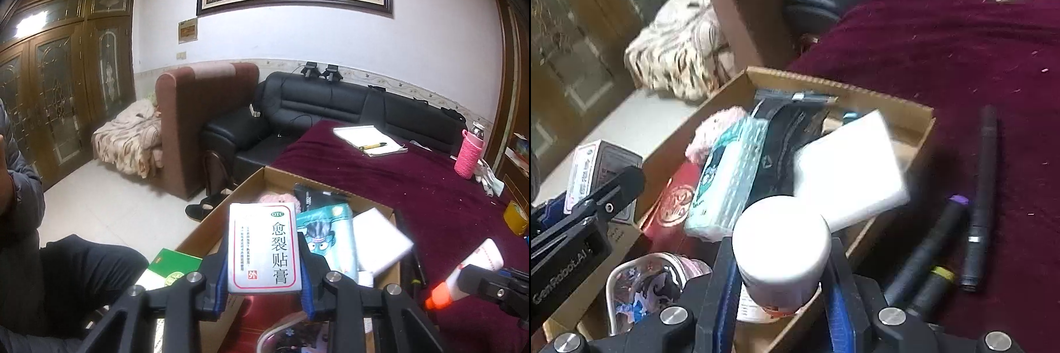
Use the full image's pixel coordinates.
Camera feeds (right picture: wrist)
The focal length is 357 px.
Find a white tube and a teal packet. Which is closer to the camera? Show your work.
White tube: pixel (780, 249), depth ≈ 9.6 cm
Teal packet: pixel (728, 187), depth ≈ 20.5 cm
Depths: 9.6 < 20.5
Answer: white tube
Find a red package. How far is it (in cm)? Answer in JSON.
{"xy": [673, 208], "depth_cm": 25.8}
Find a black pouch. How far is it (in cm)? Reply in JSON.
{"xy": [786, 150], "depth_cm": 23.9}
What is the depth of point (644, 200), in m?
0.309
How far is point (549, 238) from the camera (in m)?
0.129
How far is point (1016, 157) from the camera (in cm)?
20.9
